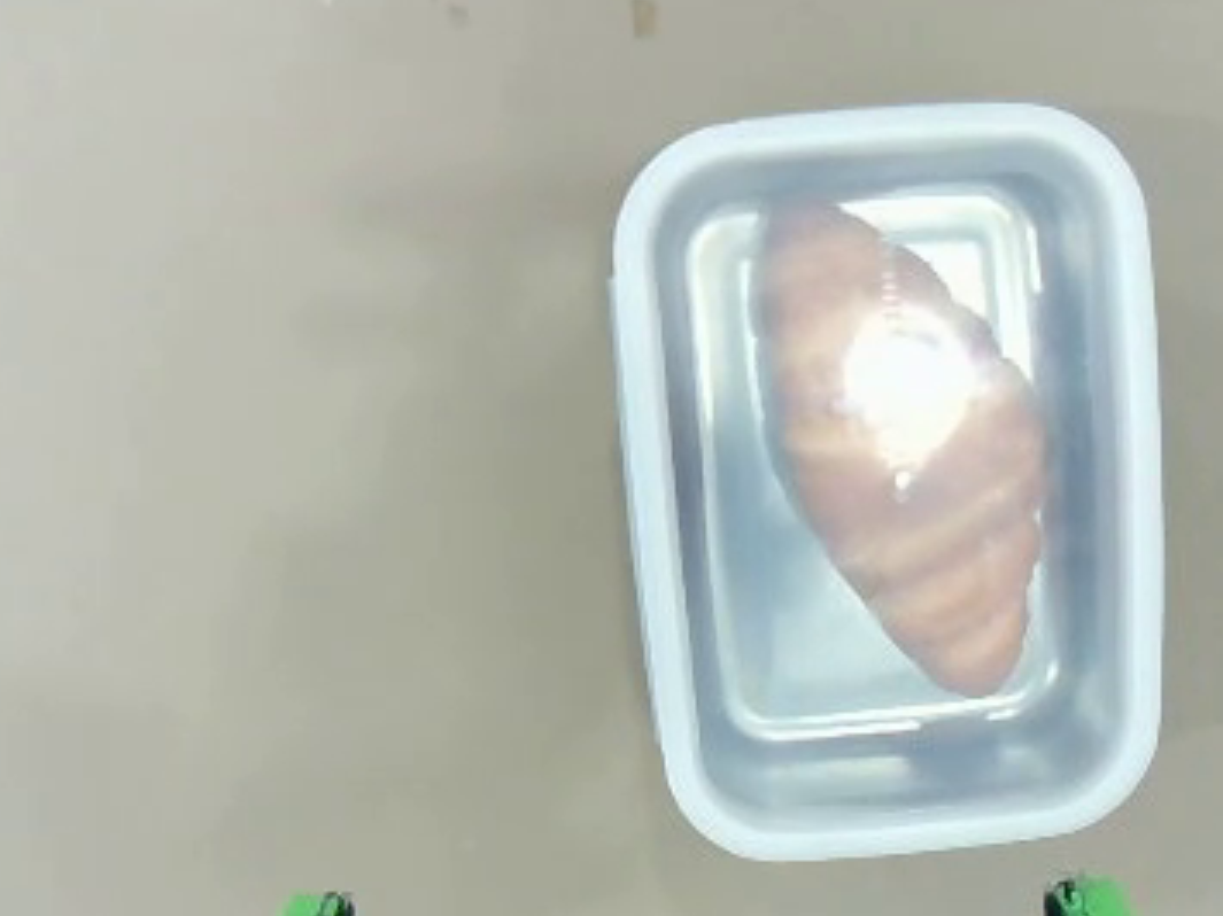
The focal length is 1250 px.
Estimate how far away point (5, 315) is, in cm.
36.7
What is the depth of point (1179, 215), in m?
0.342
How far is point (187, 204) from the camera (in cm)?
35.6
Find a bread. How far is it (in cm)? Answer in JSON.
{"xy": [911, 435], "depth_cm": 31.5}
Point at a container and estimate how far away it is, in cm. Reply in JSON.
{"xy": [811, 745], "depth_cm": 38.6}
